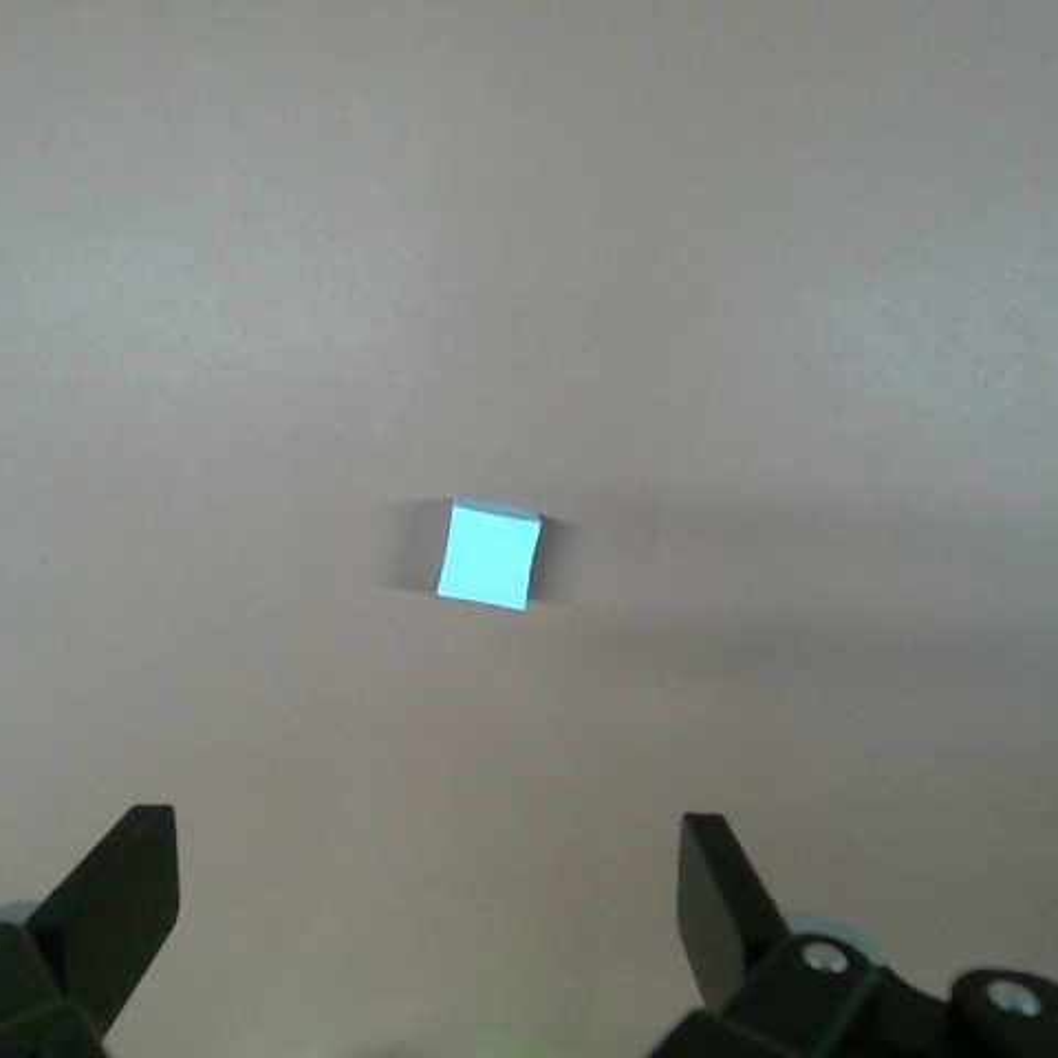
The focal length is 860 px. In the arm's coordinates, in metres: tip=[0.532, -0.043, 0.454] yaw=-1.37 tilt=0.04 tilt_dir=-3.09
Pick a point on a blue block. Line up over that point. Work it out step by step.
Blue block: pixel (490, 554)
Where the gripper would land: (471, 557)
Error right in the picture ≈ 0.012 m
Error up in the picture ≈ 0.001 m
Picture right, in the arm's axes = (cos(yaw), sin(yaw)) = (cos(-1.37), sin(-1.37)) = (0.199, -0.980)
Picture up, in the arm's axes = (-sin(yaw), cos(yaw)) = (0.980, 0.199)
Move = error right × picture right + error up × picture up = 0.012 × (0.199, -0.980) + 0.001 × (0.980, 0.199) = (0.003, -0.012) m
Goal = tip + move = (0.532, -0.043) + (0.003, -0.012) = (0.535, -0.055) m
Length of the move = √(0.003² + (-0.012)²) = 0.012 m
Lined up before the move (within 0.02 m)? 0.012 < 0.02, so yes
